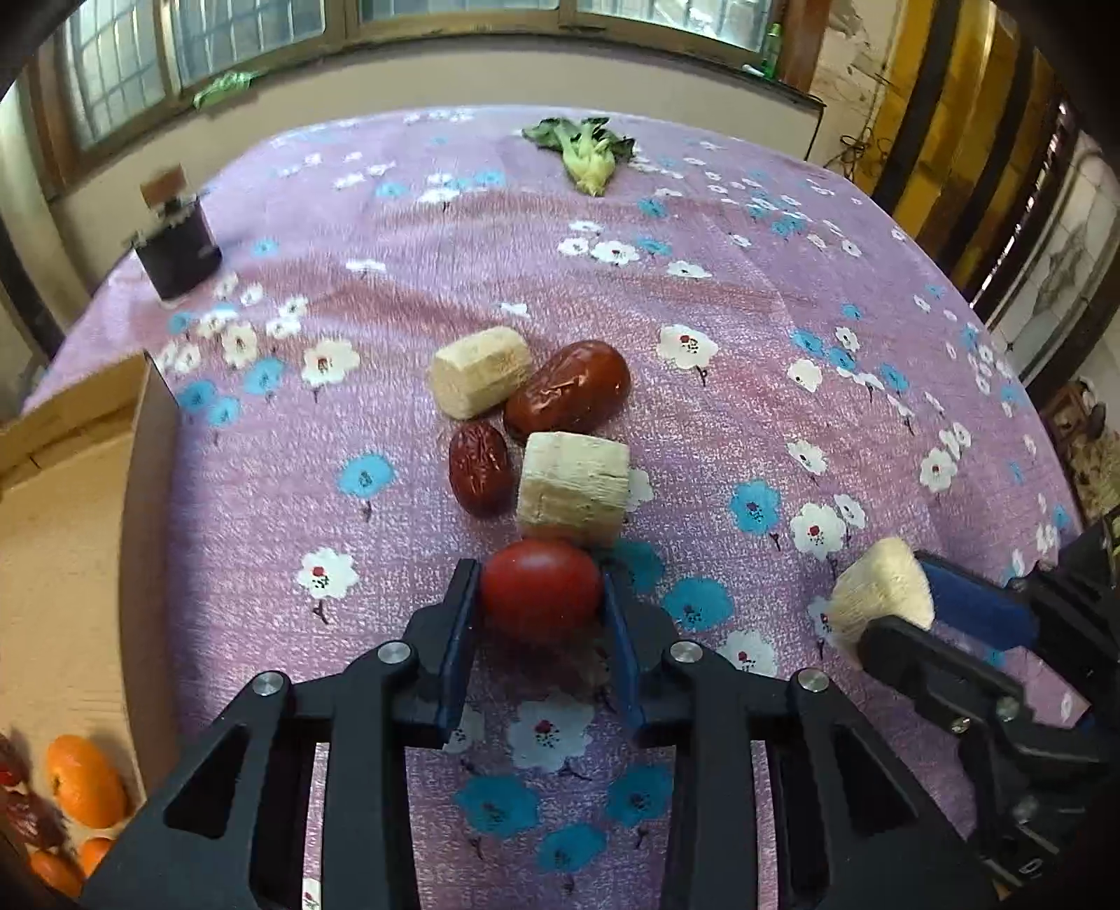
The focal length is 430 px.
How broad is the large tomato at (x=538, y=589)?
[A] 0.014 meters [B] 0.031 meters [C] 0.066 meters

[B] 0.031 meters

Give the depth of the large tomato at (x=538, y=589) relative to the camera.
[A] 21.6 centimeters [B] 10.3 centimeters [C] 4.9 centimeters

[B] 10.3 centimeters

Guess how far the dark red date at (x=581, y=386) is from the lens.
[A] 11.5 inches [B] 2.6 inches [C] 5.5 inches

[C] 5.5 inches

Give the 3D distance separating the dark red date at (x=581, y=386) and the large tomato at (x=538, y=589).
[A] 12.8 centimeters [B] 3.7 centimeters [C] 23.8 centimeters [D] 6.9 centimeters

[D] 6.9 centimeters

